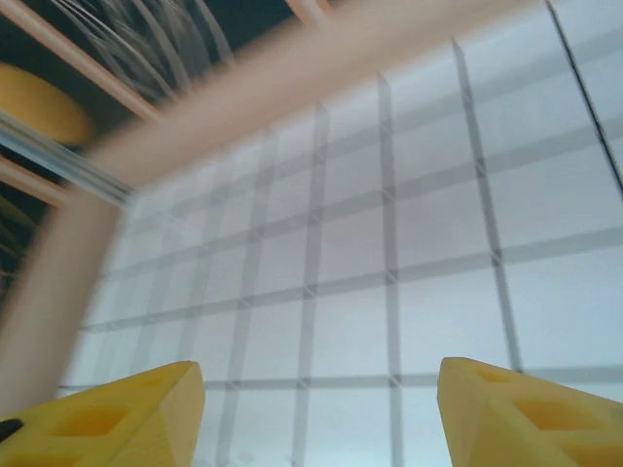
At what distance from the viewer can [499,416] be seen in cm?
6.3

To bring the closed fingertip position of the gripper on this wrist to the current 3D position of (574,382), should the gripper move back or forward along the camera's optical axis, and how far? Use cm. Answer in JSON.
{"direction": "forward", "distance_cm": 17.5}

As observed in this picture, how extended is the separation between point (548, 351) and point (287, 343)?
0.818 feet

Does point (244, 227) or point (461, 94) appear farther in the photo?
point (244, 227)

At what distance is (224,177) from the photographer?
65.4 centimetres

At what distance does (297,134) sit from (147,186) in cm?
40.1

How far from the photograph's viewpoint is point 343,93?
569mm

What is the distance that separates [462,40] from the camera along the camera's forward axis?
477mm

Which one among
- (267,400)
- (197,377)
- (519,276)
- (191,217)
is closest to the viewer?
(197,377)

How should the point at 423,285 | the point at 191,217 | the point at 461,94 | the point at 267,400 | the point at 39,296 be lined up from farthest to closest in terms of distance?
the point at 39,296, the point at 191,217, the point at 461,94, the point at 267,400, the point at 423,285

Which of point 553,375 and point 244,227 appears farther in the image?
point 244,227

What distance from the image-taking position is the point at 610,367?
0.261 metres

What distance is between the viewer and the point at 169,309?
0.577 metres

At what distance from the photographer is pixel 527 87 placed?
39.5cm

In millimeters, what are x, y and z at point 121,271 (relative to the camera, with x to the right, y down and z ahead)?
(-356, 64, 717)

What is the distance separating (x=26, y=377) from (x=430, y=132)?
763 millimetres

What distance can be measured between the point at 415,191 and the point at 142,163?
0.615 metres

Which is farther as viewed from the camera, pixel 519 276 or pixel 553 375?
pixel 519 276

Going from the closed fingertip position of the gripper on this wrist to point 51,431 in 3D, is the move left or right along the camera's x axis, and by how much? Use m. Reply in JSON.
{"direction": "left", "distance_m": 0.045}

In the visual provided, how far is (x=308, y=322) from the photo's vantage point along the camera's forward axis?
422 mm

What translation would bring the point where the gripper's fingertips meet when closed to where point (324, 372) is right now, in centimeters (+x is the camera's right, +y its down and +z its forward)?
(1.1, 10.0, 29.1)

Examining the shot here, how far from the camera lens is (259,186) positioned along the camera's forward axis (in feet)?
1.921

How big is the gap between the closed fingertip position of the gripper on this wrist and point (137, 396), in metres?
0.041

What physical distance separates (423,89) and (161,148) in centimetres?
51.7

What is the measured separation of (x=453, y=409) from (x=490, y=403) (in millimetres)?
18

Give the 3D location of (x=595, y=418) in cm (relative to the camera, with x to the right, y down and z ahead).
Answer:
(4.7, 3.0, 6.2)

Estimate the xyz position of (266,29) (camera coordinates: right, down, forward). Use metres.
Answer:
(-0.061, -0.283, 0.519)
